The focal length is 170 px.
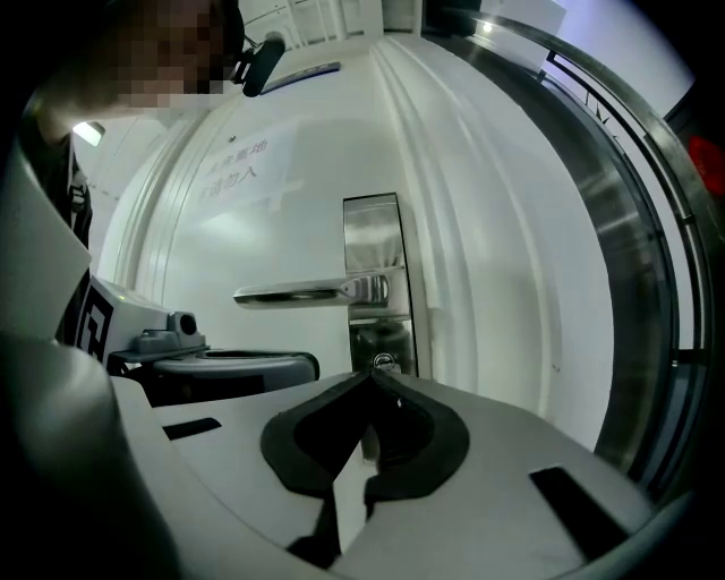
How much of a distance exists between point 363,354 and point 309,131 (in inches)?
14.43

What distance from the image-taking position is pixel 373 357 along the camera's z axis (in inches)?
6.51

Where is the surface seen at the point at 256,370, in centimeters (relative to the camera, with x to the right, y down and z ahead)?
(-5.7, 4.3, 7.6)

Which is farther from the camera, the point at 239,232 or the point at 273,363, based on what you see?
the point at 239,232

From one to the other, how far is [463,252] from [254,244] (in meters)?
0.262

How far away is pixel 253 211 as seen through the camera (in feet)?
0.732

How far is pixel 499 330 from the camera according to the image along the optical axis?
0.129 meters

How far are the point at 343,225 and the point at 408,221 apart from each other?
7.7cm

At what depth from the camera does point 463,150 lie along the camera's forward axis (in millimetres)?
150

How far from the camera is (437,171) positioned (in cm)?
16.0

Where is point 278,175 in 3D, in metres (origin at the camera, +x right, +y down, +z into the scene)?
(-0.139, -0.181, 0.227)

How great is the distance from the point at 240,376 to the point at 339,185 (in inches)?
9.22

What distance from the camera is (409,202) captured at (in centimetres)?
19.1

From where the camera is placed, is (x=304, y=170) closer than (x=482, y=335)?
No

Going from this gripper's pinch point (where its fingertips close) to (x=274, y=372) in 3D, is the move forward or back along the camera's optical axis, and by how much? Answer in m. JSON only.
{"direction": "back", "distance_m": 0.025}

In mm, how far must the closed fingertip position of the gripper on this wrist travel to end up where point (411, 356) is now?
78

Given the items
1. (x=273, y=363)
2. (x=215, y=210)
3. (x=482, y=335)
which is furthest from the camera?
(x=215, y=210)

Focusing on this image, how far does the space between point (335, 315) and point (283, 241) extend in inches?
4.74

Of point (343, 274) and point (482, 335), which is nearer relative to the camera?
point (482, 335)

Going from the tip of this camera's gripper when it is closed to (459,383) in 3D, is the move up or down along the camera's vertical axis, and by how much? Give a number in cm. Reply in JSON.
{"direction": "down", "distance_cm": 3.5}

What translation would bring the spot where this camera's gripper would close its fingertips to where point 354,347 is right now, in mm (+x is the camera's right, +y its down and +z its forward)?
(-4, 7, 62)

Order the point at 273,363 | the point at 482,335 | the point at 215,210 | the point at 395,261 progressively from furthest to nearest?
the point at 215,210
the point at 395,261
the point at 482,335
the point at 273,363

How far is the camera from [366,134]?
0.720ft

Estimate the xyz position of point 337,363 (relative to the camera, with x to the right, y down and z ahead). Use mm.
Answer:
(-32, 85, 183)

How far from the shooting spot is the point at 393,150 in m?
0.208

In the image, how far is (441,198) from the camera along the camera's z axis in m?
0.157

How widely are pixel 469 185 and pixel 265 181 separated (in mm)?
289
